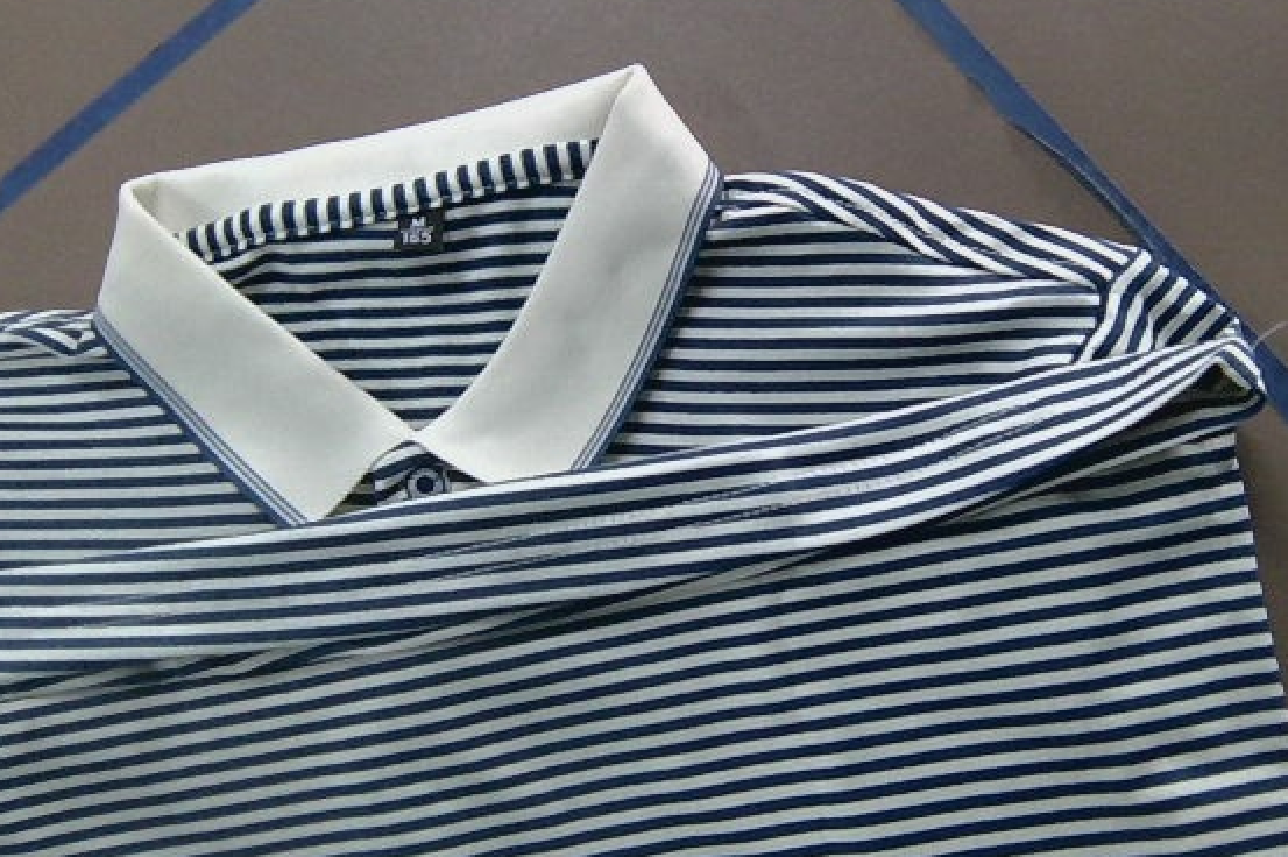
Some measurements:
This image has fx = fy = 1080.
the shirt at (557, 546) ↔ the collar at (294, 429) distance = 0.087 meters.
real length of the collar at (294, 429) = 0.169 meters.
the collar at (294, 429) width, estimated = 0.105 meters.
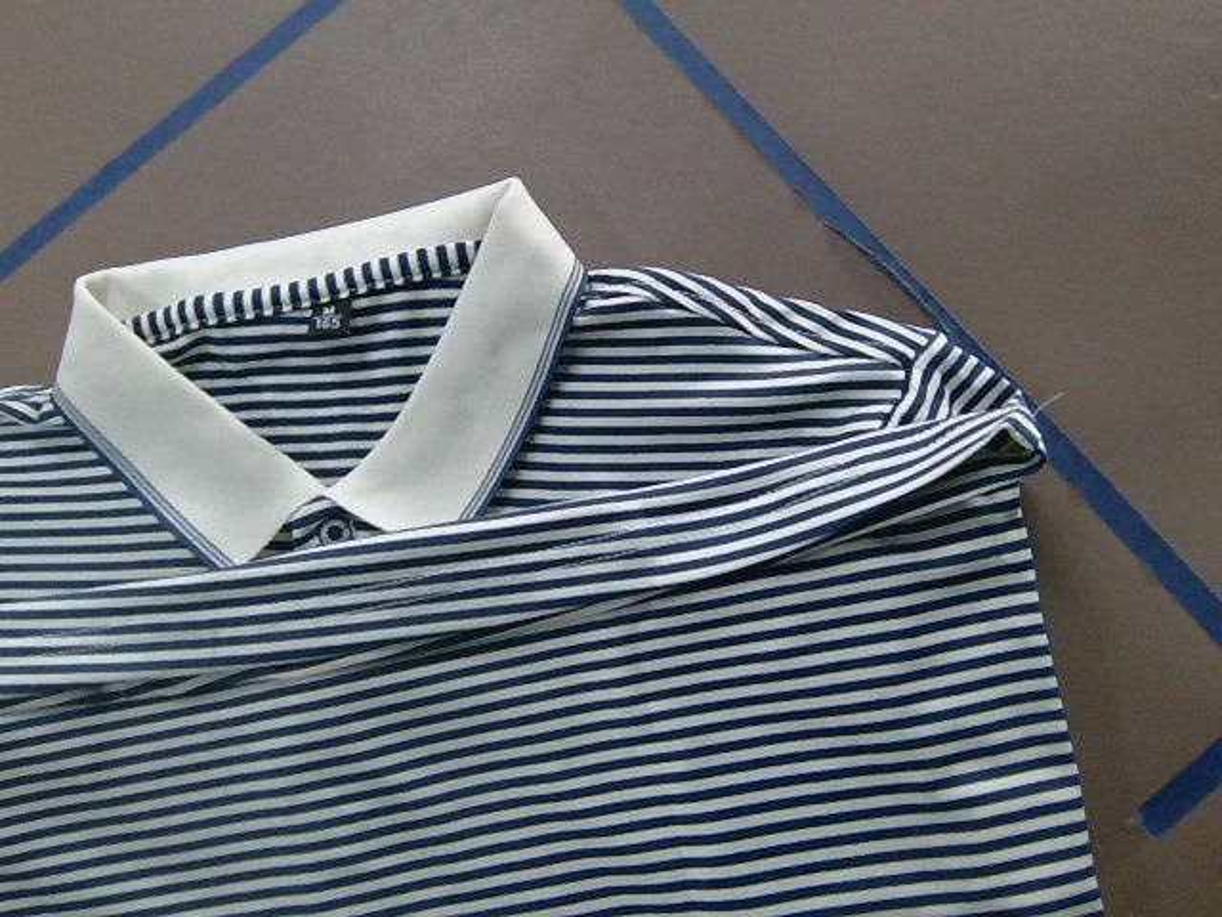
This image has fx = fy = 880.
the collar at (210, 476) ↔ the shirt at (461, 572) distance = 0.095 meters.
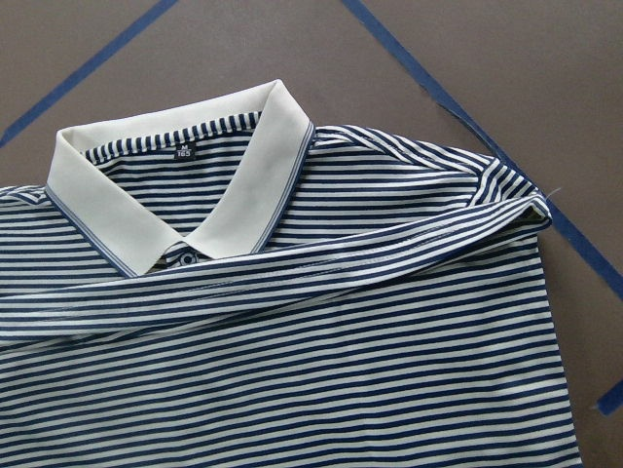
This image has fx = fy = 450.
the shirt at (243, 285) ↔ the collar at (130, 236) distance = 0.087 meters.
